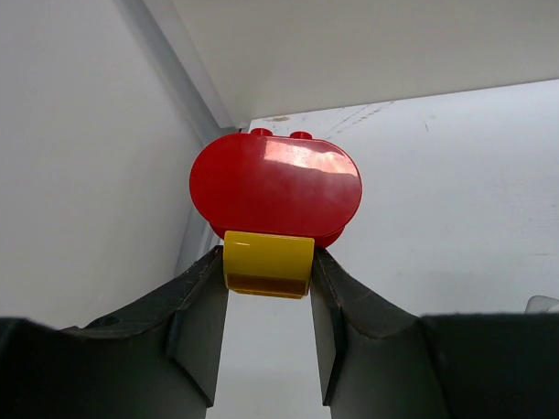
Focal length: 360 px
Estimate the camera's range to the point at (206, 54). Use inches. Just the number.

22.0

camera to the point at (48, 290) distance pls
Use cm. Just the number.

36.2

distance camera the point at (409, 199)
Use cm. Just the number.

46.5

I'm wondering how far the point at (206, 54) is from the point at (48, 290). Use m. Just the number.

0.399

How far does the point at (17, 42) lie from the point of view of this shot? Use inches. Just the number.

13.5

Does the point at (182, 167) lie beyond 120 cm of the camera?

No.

